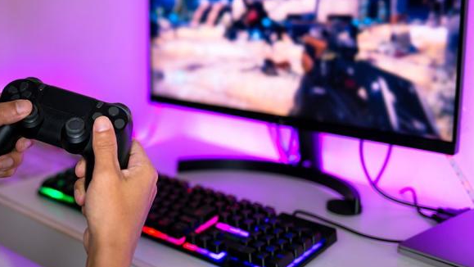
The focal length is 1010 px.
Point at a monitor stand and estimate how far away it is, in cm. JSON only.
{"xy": [290, 169], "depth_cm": 136.2}
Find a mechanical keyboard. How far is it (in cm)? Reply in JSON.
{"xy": [222, 228], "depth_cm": 114.1}
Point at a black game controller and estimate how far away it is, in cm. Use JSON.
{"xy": [57, 123], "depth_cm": 110.5}
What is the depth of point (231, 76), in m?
1.382
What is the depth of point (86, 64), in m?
1.765
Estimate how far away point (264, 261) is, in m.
1.064
